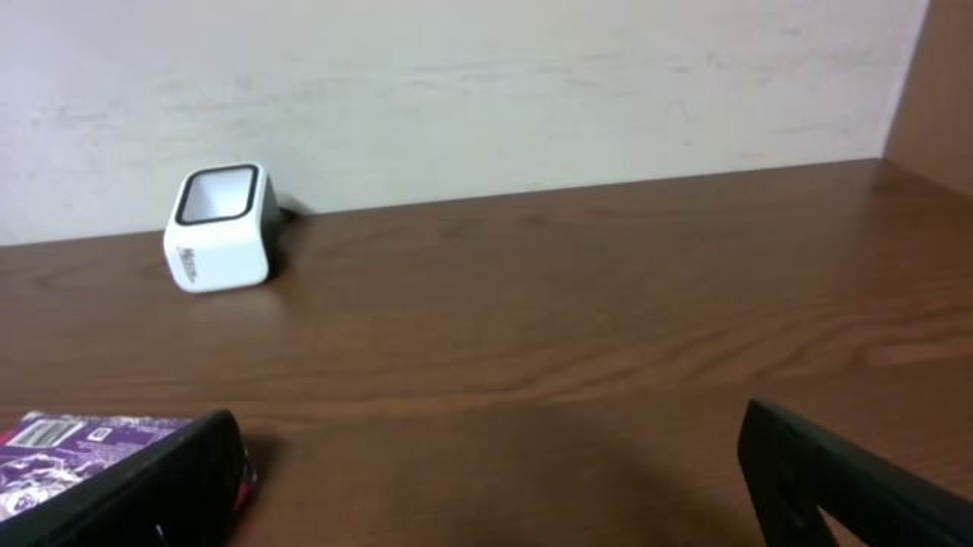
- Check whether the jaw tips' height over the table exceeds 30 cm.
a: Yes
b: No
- b
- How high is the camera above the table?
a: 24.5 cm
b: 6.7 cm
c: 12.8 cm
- a
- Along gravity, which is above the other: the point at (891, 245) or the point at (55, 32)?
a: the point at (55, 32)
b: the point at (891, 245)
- a
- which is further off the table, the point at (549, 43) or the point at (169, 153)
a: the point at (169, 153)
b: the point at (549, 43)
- b
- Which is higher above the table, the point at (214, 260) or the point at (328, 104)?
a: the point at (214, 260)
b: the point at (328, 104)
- b
